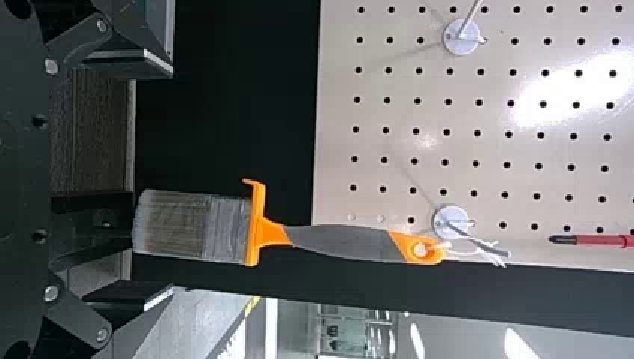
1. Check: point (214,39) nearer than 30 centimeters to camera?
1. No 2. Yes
1. No
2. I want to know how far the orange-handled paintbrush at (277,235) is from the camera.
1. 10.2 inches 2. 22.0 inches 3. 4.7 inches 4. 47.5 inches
1. 10.2 inches
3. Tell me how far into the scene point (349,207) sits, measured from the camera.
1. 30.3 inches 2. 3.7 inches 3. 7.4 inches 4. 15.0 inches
4. 15.0 inches
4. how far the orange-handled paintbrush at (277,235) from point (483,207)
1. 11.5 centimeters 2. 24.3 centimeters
2. 24.3 centimeters
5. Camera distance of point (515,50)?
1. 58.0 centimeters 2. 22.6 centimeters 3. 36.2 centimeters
3. 36.2 centimeters
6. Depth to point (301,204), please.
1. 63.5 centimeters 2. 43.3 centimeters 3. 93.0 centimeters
2. 43.3 centimeters
